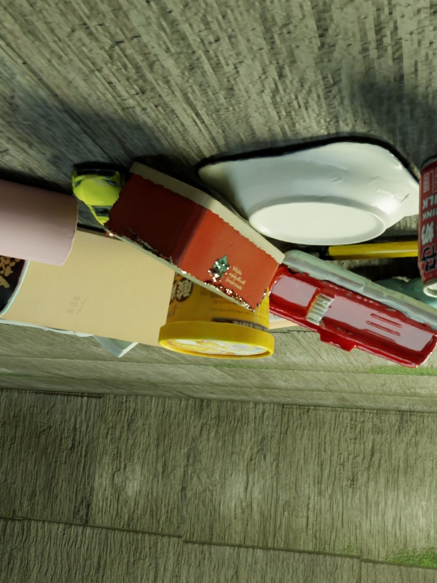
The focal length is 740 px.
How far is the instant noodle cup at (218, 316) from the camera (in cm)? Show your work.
Edge pixels: (161, 326), (273, 352)
Real size ≈ 11.9 cm
Size in the image = √((273 − 161)² + (352 − 326)²) = 115 px
Distance from the camera = focal length × real size / size in the image = 740 × 11.9 / 115 = 76.6 cm
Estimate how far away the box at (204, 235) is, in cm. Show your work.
Edge pixels: (120, 190), (274, 277)
Real size ≈ 15.0 cm
Size in the image = √((274 − 120)² + (277 − 190)²) = 177 px
Distance from the camera = focal length × real size / size in the image = 740 × 15.0 / 177 = 62.7 cm
